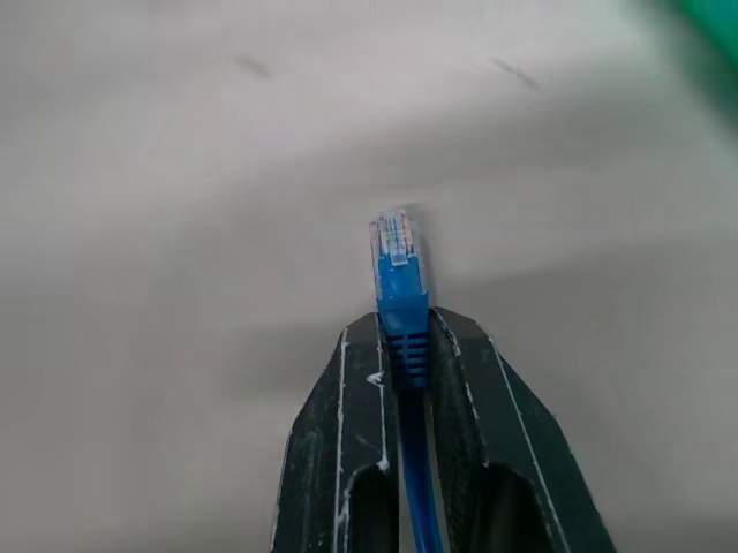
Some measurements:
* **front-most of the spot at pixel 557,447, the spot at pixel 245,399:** The spot at pixel 557,447.
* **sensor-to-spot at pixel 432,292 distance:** 106 millimeters.
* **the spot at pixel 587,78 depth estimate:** 128 millimeters.
